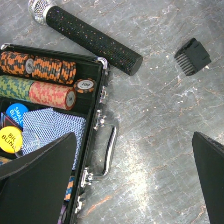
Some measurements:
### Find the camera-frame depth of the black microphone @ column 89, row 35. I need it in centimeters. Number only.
34.8

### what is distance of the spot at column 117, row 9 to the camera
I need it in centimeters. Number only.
37.8

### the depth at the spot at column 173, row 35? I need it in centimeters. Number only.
34.6

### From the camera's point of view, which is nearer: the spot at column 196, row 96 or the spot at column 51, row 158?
spot at column 51, row 158

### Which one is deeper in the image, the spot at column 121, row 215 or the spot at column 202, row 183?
spot at column 121, row 215

